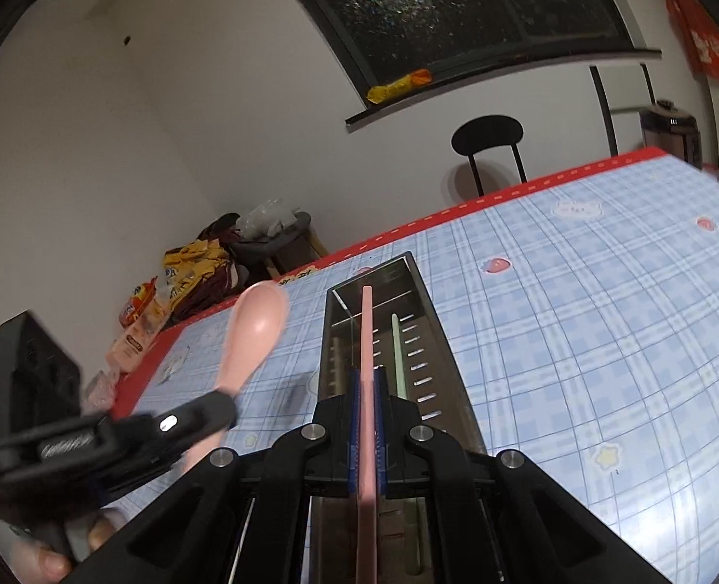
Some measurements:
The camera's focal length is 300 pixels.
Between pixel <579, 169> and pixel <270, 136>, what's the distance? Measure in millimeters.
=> 1103 mm
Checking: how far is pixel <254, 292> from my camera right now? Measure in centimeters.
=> 19.6 cm
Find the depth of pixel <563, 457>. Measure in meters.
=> 0.116 m
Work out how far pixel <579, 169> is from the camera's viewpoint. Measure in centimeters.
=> 33.3 cm
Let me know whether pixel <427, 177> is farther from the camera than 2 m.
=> no
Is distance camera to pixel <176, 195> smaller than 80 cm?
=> no
